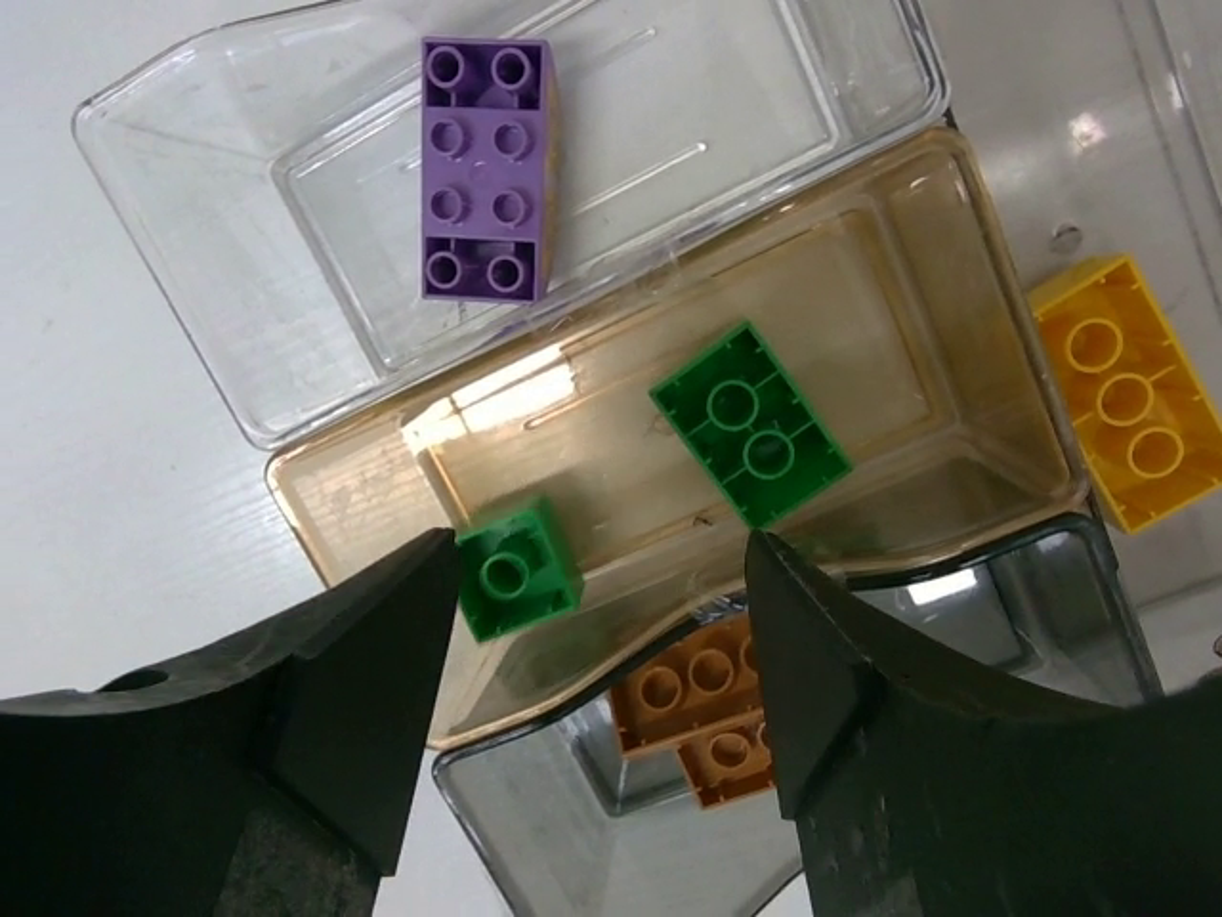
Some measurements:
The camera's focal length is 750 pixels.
> Is the green lego at pixel (736, 409) narrower than a width of 6 cm?
(a) No (b) Yes
(b)
> For grasp planning: is the width of the purple lego at pixel (489, 90) less than 5 cm?
(a) No (b) Yes
(b)
> Would a person carrying the orange lego at pixel (1148, 425) over to the green lego at pixel (736, 409) have to move it toward the right or the left side of the photo?
(a) right (b) left
(b)
> If the robot picked up the orange lego at pixel (1148, 425), would it need to carry it left or right to reach the purple lego at pixel (489, 90)?
(a) right (b) left
(b)
> Toward the orange lego at pixel (1148, 425) in the image: is the purple lego at pixel (489, 90) moved up or down?
(a) down (b) up
(a)
> The purple lego at pixel (489, 90) won't move. To reach it, does the green lego at pixel (736, 409) go up or down in the image?
(a) down (b) up
(b)
